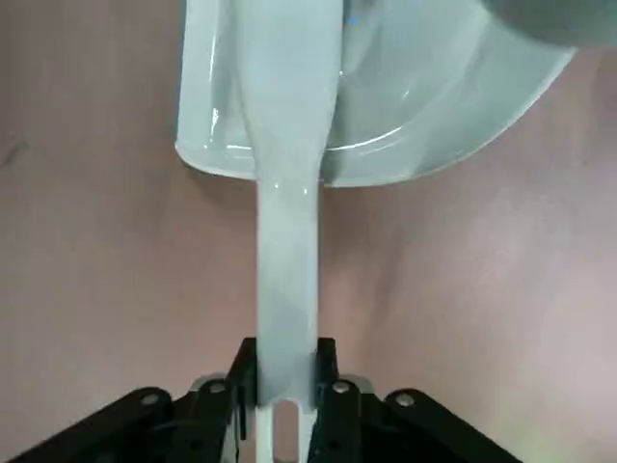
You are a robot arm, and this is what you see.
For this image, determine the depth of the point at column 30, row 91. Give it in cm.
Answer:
Maybe 18.7 cm.
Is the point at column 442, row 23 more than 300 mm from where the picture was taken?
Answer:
no
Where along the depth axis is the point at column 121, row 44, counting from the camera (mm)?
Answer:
The point at column 121, row 44 sits about 184 mm away.
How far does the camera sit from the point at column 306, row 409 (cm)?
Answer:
I'd estimate 13.7 cm.
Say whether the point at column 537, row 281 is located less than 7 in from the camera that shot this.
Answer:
no
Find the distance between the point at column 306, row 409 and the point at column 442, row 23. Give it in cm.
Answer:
Roughly 17.7 cm.
